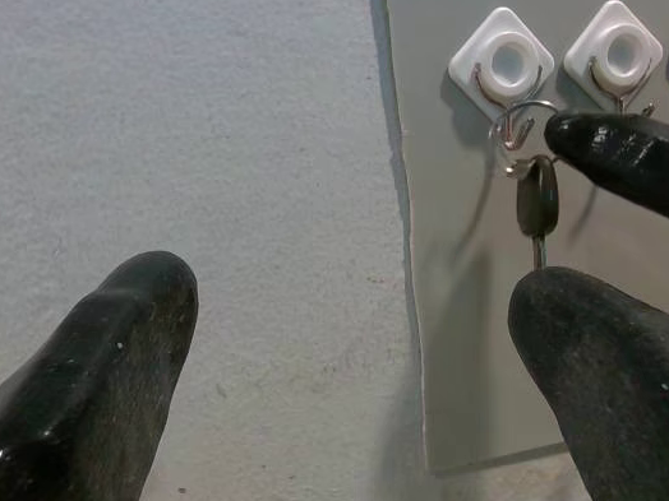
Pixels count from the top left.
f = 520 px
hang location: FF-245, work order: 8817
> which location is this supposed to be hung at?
it's supposed to go at FF-245.
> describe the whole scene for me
black gripper fingers reach in from the sides, close to a metal ring with a dark-topped piece hanging from it. the ring is by one of two white diamond-shaped hooks on a grey panel. the left part of the view is mostly a plain, pale surface.
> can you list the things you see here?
there are two white hooks, a metal ring with a dark-topped item on it, a grey panel, a pale wall and some black gripper fingers.
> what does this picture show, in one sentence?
it shows black gripper fingers around a small dark-topped item on a metal ring, next to white hooks on a grey panel.
> what depth is the key @ column 538, row 198 at
Tell me briefly.
It's 243 mm away.
> Compare the depth of pixel column 458, row 105 and pixel column 114, row 324. Which is farther? Tell me briefly.
Pixel column 458, row 105 is further away.
